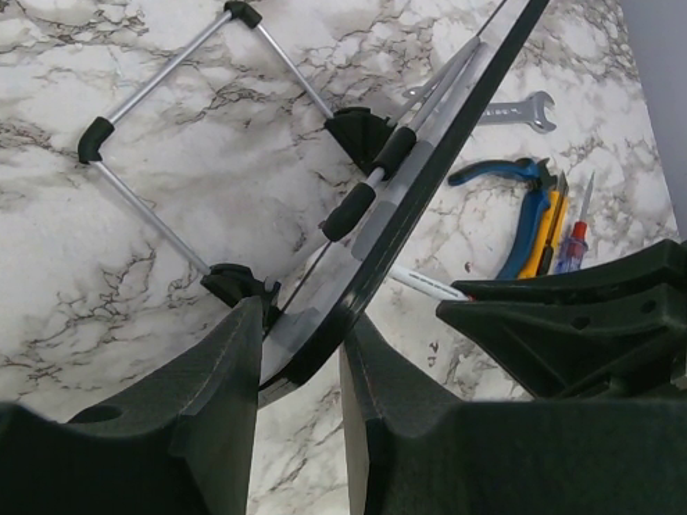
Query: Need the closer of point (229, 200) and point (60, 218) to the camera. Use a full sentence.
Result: Of the two, point (229, 200) and point (60, 218), the one nearest the camera is point (60, 218).
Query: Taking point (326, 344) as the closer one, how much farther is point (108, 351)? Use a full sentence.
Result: Along the optical axis, point (108, 351) lies beyond point (326, 344) by 16.3 centimetres.
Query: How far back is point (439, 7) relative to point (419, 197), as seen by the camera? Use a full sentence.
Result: Along the optical axis, point (439, 7) is offset behind point (419, 197) by 35.4 centimetres.
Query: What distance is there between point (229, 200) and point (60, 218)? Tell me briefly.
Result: Going straight from point (229, 200) to point (60, 218) covers 9.7 centimetres.
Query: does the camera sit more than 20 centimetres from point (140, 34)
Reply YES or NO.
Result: YES.
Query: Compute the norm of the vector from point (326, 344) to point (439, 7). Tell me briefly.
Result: The distance of point (326, 344) from point (439, 7) is about 44.7 centimetres.
